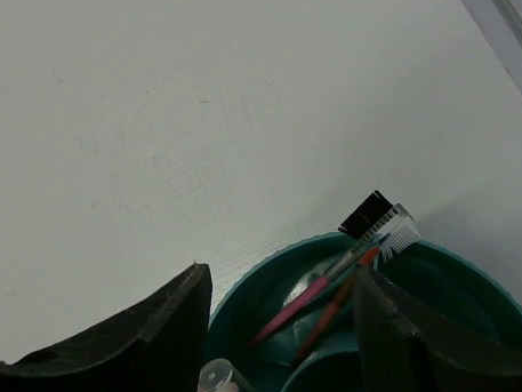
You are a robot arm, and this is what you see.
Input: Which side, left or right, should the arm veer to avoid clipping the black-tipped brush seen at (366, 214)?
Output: left
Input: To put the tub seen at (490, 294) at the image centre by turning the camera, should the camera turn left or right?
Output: right
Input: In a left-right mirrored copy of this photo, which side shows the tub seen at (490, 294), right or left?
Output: left
